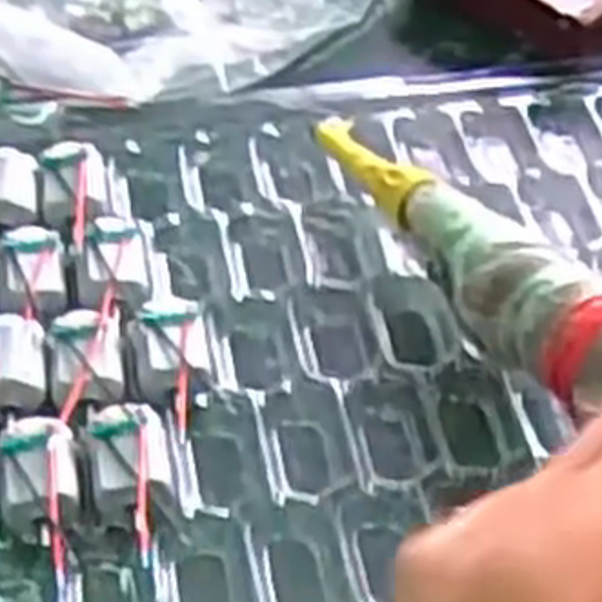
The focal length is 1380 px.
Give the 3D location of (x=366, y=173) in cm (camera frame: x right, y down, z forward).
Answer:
(2.0, -3.8, 41.1)

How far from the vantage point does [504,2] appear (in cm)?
48.3

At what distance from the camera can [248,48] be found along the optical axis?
475 millimetres

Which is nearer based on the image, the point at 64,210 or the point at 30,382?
the point at 30,382

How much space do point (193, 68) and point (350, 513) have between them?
190 mm

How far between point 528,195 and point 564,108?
0.04 meters

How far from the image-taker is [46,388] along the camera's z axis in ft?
1.19

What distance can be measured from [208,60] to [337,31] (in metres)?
0.05

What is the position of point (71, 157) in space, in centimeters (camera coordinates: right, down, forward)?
(-7.0, -4.4, 42.1)

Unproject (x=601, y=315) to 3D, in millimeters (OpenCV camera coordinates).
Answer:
(73, 4, 333)

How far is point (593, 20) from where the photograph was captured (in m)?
0.47

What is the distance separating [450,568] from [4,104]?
0.904 feet

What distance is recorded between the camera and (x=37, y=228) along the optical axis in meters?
0.40

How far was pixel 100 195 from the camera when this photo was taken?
41.6cm

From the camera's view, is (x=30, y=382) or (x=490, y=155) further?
(x=490, y=155)

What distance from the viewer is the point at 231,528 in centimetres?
34.1

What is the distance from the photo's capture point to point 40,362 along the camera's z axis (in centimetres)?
36.5

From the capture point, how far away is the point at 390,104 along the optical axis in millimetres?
455

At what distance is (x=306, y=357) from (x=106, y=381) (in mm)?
57
